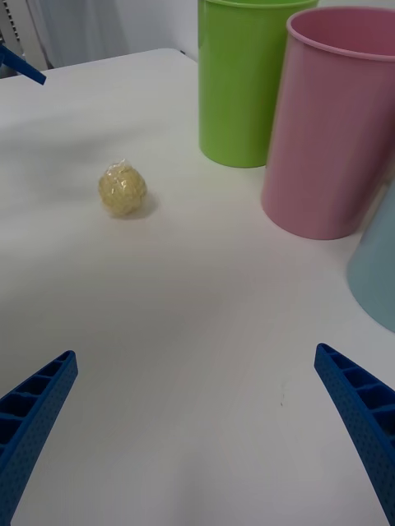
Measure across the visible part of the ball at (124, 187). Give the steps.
Real size ≈ 6.4 cm
Endpoints: (105, 207), (139, 173)
Size in the image = √((139 − 105)² + (207 − 173)²) = 48 px
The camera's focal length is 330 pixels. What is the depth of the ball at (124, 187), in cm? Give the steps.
Depth = focal length × real size / size in the image = 330 × 6.4 / 48 = 44.0 cm
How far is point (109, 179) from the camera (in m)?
0.412
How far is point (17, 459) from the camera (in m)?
0.101
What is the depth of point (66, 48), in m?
1.550
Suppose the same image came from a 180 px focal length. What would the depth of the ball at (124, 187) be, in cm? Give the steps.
Depth = focal length × real size / size in the image = 180 × 6.4 / 48 = 24.0 cm
